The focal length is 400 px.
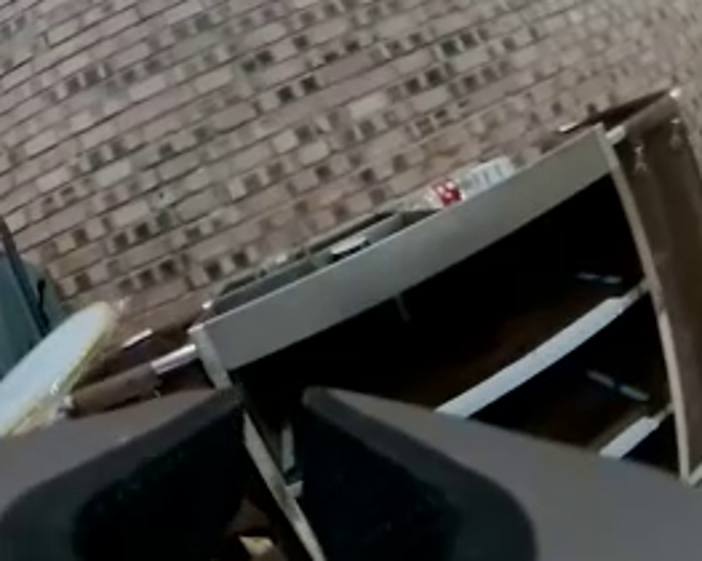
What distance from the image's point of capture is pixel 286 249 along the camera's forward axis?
1.02 meters

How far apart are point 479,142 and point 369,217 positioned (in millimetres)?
378

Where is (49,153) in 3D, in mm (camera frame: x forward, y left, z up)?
(862, 814, 314)

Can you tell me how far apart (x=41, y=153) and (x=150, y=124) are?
0.34 metres

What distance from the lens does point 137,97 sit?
0.88 m

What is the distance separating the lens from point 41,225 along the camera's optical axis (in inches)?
35.20

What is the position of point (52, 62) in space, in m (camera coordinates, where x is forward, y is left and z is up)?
(0.813, 0.826, 0.577)

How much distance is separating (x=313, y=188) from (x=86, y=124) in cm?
64.5

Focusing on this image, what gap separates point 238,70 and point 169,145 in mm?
272

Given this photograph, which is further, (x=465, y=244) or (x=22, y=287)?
(x=22, y=287)

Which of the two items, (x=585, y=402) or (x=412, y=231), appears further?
(x=585, y=402)

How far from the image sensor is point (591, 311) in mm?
700

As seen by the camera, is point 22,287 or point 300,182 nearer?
point 22,287

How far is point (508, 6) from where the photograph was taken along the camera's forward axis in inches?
40.38

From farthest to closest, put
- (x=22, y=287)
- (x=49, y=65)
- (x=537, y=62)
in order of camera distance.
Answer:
1. (x=537, y=62)
2. (x=49, y=65)
3. (x=22, y=287)

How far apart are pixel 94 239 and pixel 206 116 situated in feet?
1.47

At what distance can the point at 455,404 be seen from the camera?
0.65 m

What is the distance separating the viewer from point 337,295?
0.56m

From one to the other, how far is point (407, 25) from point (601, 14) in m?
0.73

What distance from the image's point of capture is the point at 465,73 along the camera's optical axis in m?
1.03

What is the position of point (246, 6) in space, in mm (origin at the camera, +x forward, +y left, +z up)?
(889, 263, 728)

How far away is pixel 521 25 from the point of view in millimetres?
1043

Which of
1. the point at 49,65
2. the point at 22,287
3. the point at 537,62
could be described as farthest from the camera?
the point at 537,62
